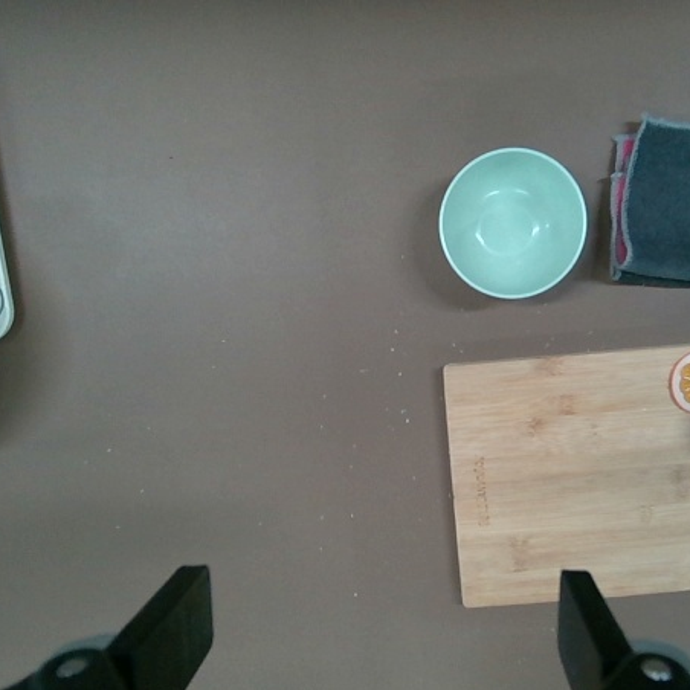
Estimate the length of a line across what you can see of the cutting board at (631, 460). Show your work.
Actual span ≈ 23.6 cm
Edge pixels: (622, 351), (643, 593)
Span in pixels = √((643 − 622)² + (593 − 351)²) = 243 px
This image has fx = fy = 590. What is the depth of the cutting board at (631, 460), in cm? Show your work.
Distance from the camera = focal length × actual span ÷ span in pixels = 590 × 23.6 ÷ 243 = 57.3 cm
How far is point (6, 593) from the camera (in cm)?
58.3
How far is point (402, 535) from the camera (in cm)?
56.9
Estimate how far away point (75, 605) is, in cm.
58.4
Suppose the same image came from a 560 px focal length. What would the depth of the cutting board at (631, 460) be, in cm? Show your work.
Distance from the camera = focal length × actual span ÷ span in pixels = 560 × 23.6 ÷ 243 = 54.4 cm
